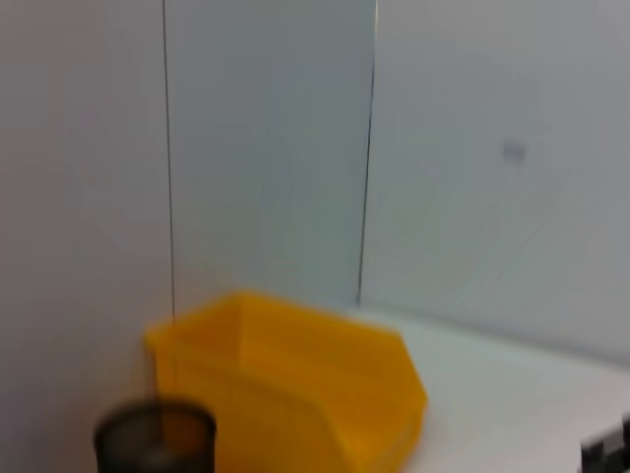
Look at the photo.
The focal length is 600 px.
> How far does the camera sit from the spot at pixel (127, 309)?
50.7 centimetres
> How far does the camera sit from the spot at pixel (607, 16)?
69.6 centimetres
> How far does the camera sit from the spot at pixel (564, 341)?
79.9 centimetres
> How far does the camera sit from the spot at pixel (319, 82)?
72.4 centimetres
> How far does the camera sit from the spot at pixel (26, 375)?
43.4 centimetres
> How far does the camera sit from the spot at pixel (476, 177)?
80.6 centimetres
